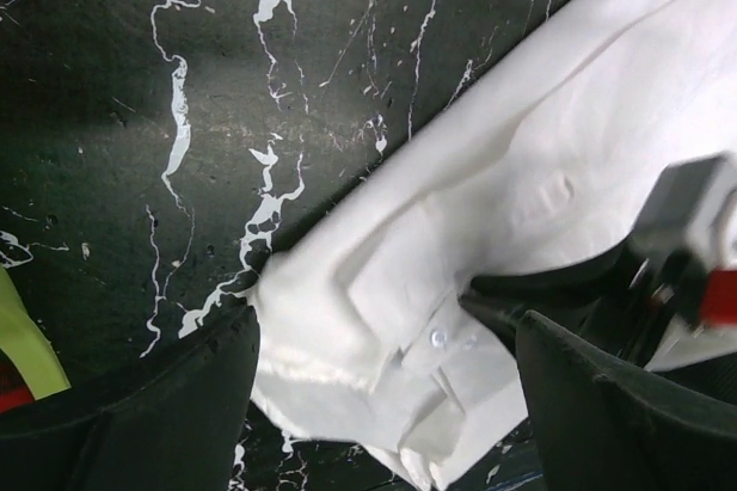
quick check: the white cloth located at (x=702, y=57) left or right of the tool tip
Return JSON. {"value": "right"}
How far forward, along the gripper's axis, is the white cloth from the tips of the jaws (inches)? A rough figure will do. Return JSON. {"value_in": 8}
